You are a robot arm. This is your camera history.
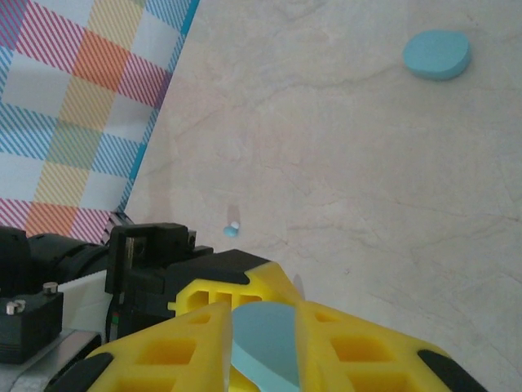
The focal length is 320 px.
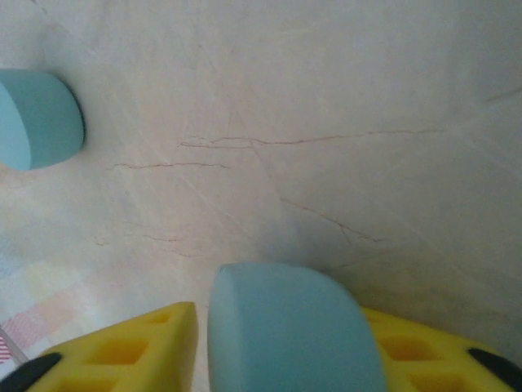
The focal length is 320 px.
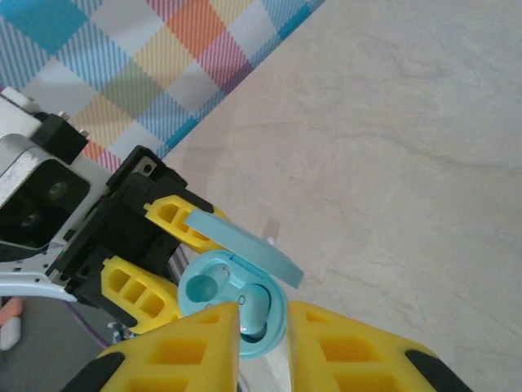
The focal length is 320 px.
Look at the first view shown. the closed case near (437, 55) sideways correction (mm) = 170 right
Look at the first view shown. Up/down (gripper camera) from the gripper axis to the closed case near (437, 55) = up
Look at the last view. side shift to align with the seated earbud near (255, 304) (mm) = 2 left
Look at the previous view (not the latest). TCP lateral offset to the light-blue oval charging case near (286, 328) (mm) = 4 right
